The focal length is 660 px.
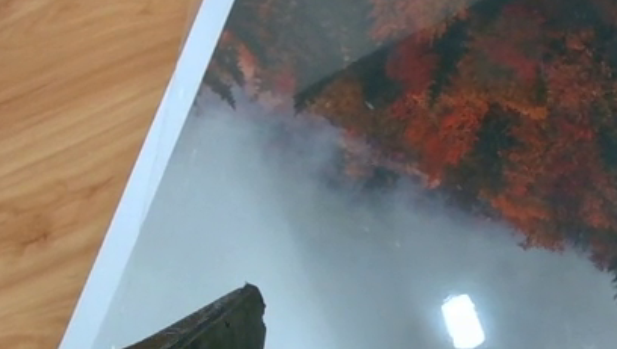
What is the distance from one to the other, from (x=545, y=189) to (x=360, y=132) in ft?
0.305

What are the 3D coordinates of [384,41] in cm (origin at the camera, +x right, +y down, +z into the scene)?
(3.8, -6.5, 32.8)

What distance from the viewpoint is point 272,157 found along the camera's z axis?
0.333 meters

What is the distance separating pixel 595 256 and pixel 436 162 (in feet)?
0.282

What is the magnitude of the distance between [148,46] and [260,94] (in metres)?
0.102

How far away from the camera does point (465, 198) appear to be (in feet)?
0.980

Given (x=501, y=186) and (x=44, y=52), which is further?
(x=44, y=52)

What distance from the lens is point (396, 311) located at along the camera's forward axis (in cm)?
29.7

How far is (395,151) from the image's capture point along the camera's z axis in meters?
0.314

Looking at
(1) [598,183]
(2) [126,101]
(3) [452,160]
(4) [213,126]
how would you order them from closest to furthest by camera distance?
(1) [598,183]
(3) [452,160]
(4) [213,126]
(2) [126,101]

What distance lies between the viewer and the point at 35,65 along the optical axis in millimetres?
428

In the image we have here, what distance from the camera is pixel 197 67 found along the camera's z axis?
14.04 inches

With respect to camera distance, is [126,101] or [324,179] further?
[126,101]

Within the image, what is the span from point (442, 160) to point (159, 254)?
0.478ft

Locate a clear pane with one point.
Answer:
(511,27)

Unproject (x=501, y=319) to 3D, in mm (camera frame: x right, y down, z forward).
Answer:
(86, 65, 282)

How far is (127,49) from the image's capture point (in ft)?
1.363

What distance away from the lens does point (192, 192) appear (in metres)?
0.342
